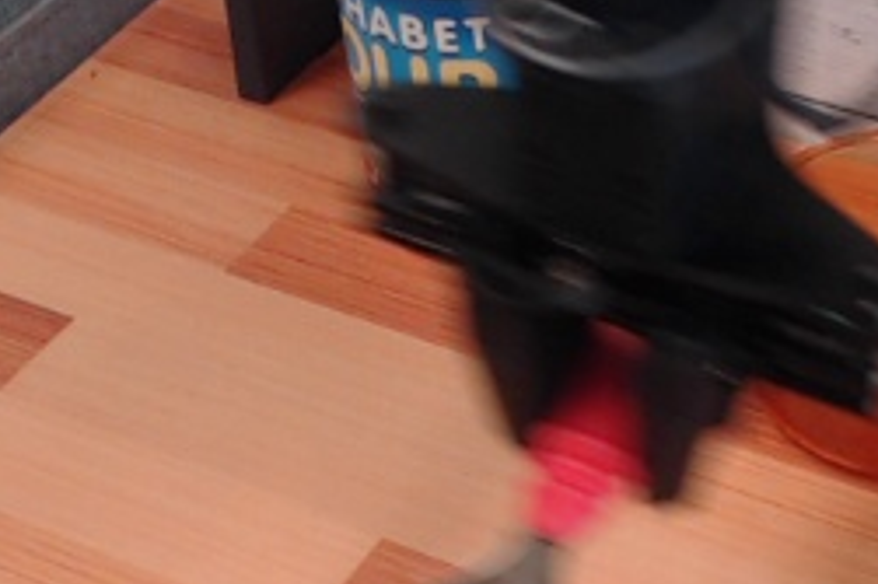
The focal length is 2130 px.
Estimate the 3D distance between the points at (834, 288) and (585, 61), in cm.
5.8
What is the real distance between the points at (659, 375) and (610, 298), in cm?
1.7
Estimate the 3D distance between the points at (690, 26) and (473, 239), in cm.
7.1
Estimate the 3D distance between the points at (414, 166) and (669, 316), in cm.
6.0
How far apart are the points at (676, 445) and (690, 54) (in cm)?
8.5
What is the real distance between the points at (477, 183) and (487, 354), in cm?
3.8
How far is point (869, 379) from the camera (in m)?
0.348
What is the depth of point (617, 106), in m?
0.319
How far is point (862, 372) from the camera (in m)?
0.348
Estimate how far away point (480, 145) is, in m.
0.354
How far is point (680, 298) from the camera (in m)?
0.352
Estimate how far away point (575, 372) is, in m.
0.397
